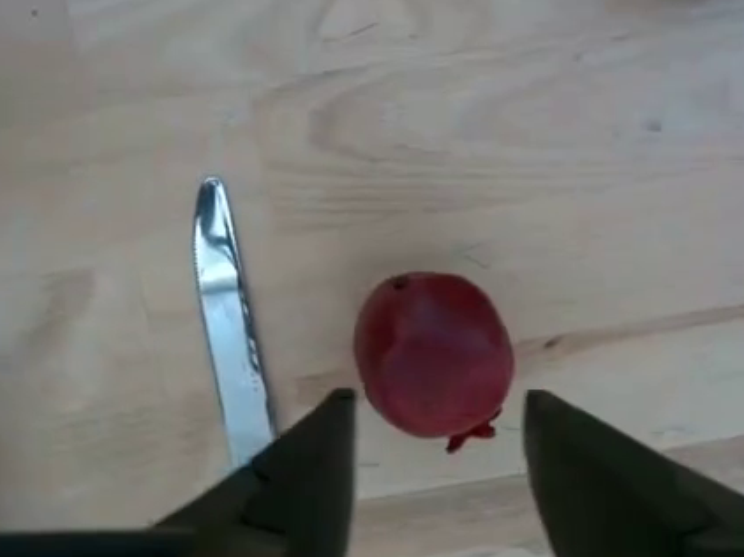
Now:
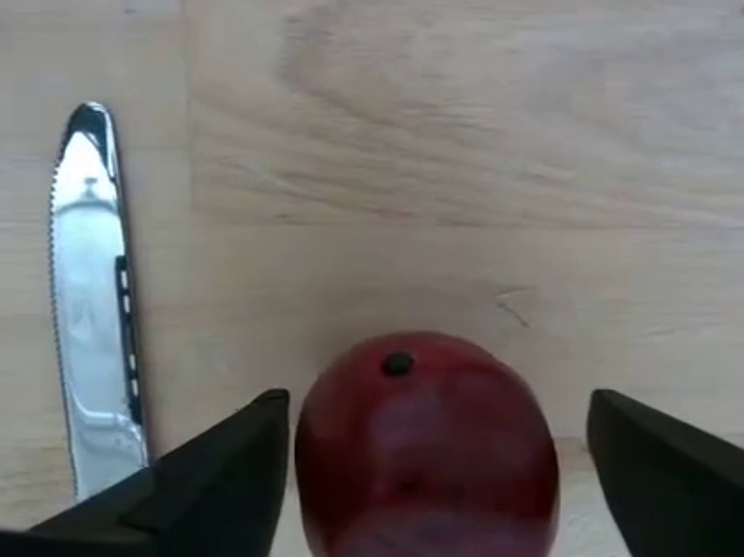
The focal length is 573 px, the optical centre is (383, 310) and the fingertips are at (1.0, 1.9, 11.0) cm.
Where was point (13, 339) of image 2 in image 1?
[177, 325]
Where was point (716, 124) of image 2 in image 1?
[577, 125]
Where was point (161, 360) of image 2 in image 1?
[264, 321]
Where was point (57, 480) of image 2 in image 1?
[210, 416]
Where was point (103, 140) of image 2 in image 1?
[219, 198]
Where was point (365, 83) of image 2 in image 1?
[363, 139]
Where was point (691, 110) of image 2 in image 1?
[559, 119]
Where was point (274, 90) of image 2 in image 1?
[311, 152]
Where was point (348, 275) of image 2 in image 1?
[371, 253]
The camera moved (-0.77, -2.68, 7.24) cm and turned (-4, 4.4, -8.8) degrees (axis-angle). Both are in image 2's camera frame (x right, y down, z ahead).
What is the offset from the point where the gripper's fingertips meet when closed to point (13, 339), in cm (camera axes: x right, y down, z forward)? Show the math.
Match in image 1: (177, 325)
Lens distortion: small
Without the rotation = (177, 325) rotated by (4, -4.4, 8.8) degrees = (129, 249)
Shift in x = 129 - 13 = 116 px
Pixels from centre = 129 - 383 = -254 px
Depth = (focal length * move right - pixels from centre * move ahead) / shift = (573 * (-0.77) - (-254) * 7.24) / 116 = (-441.21 - (-1838.96)) / 116 = 1397.75 / 116 = 12.0 cm
Right of the camera = (x - centre x) * depth / focal length = (13 - 383) * 12.0 / 573 = -7.7 cm
Down from the camera = (y - centre y) * depth / focal length = (339 - 310) * 12.0 / 573 = 0.6 cm
Offset = (right, down, depth) - fingertips = (-7.7, 0.6, 12.0) - (1.0, 1.9, 11.0) = (-8.7, -1.3, 1.0) cm
Between the fingers? no
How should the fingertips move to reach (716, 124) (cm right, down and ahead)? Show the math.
Match in image 1: (577, 125)
Lens distortion: small
Without the rotation = (577, 125) rotated by (4, -4.4, 8.8) degrees = (562, 114)
Shift in x = 562 - 716 = -154 px
Pixels from centre = 562 - 383 = 179 px
Depth = (focal length * move right - pixels from centre * move ahead) / shift = (573 * (-0.77) - 179 * 7.24) / (-154) = (-441.21 - 1295.96) / (-154) = -1737.17 / (-154) = 11.3 cm
Right of the camera = (x - centre x) * depth / focal length = (716 - 383) * 11.3 / 573 = 6.6 cm
Down from the camera = (y - centre y) * depth / focal length = (124 - 310) * 11.3 / 573 = -3.7 cm
Offset = (right, down, depth) - fingertips = (6.6, -3.7, 11.3) - (1.0, 1.9, 11.0) = (5.6, -5.6, 0.3) cm
Between the fingers? no
